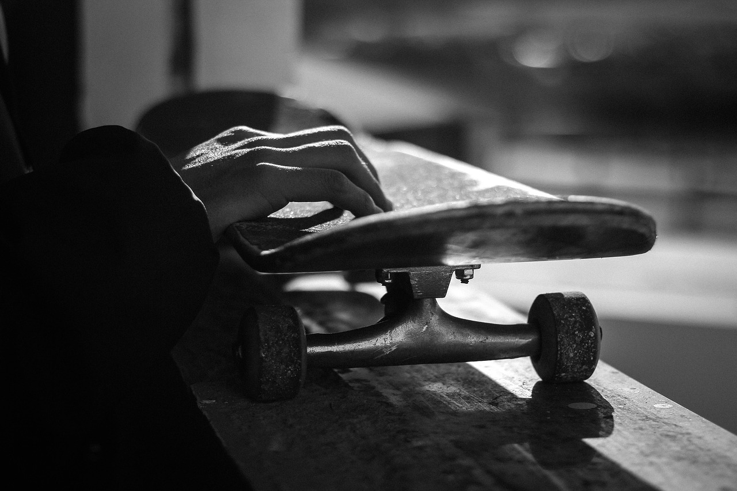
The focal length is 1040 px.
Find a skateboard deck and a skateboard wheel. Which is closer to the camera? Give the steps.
Skateboard deck: pixel (442, 221), depth ≈ 47.2 cm
Skateboard wheel: pixel (271, 352), depth ≈ 56.0 cm
Compare the depths: 47.2 < 56.0
Answer: skateboard deck
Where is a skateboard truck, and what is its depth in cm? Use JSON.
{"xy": [416, 335], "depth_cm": 59.4}
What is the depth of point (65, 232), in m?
0.533
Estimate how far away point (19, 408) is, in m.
0.523
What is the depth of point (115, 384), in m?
0.529
